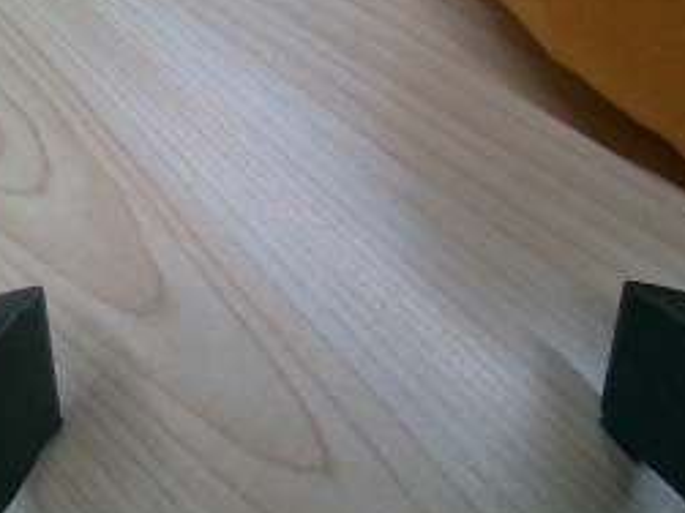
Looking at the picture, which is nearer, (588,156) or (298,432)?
(298,432)

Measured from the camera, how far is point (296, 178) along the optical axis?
120 mm

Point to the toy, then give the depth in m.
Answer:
(680,47), 0.102 m

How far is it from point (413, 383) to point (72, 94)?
0.309 feet

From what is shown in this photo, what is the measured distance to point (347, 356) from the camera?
0.341 feet

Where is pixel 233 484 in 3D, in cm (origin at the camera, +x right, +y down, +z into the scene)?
(-1.7, 3.6, 9.2)

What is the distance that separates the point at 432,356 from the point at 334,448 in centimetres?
2.4

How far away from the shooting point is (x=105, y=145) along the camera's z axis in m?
0.12

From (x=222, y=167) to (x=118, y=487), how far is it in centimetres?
6.3

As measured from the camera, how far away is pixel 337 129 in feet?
0.42

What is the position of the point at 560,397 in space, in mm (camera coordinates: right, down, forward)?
(37, 24, 105)

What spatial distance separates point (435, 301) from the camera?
0.363 ft

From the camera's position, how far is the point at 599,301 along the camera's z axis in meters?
0.11

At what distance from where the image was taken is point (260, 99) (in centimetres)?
12.9

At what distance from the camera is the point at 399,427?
9.9cm

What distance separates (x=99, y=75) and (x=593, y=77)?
10.3cm

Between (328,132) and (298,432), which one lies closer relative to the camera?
(298,432)

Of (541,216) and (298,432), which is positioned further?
(541,216)
